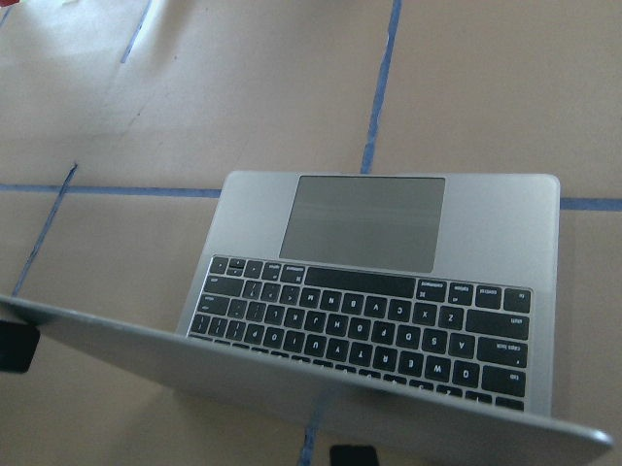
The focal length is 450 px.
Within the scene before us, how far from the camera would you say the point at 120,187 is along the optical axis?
53.7 centimetres

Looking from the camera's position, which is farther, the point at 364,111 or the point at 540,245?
the point at 364,111

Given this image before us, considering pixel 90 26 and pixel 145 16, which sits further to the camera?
pixel 90 26

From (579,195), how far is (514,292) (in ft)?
0.307

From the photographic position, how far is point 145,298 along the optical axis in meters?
0.452

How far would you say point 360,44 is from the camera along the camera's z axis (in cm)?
49.0

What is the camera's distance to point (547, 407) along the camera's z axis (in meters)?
0.284

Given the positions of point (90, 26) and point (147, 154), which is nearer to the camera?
point (147, 154)

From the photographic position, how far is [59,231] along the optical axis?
1.786 feet

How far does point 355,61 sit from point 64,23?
0.580 meters

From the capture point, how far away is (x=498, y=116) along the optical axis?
0.391 metres

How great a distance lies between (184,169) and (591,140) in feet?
1.302

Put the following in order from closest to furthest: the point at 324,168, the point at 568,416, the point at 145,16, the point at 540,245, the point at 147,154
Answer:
the point at 568,416, the point at 540,245, the point at 324,168, the point at 147,154, the point at 145,16

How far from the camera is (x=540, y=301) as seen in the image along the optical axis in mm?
311

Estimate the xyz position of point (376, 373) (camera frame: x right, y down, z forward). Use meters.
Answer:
(0.047, 0.105, 0.331)

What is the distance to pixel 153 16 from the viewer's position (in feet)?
2.201

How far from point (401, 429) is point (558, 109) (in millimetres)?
303

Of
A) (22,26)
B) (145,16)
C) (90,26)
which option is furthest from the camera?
(22,26)

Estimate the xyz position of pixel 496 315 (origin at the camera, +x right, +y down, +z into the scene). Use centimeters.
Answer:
(13.0, 5.9, 31.7)

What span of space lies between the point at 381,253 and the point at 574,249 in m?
0.140

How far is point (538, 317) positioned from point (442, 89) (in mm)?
229

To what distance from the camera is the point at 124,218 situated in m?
0.511

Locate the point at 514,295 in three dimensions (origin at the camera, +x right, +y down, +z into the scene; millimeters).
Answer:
(143, 45, 318)
